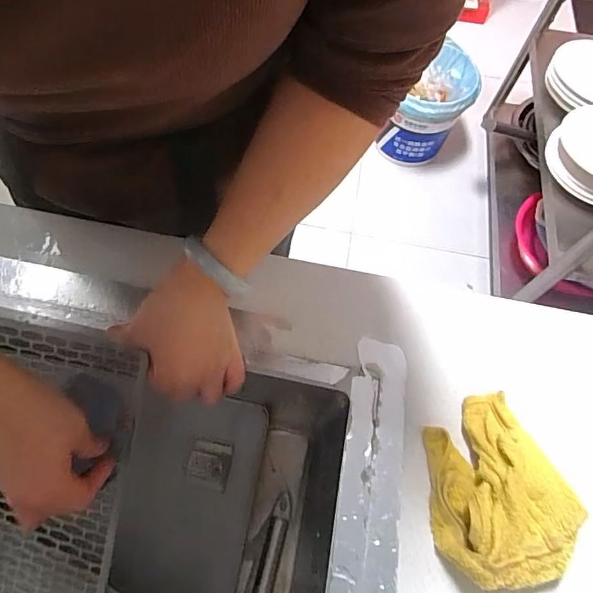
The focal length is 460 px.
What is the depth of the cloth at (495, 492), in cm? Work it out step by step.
Edge pixels: (428, 426), (545, 586)
Actual size ≈ 15.1 cm
Size in the image = √((545 − 428)² + (586 − 426)²) = 198 px
Distance = focal length × actual size / size in the image = 460 × 15.1 / 198 = 35.1 cm
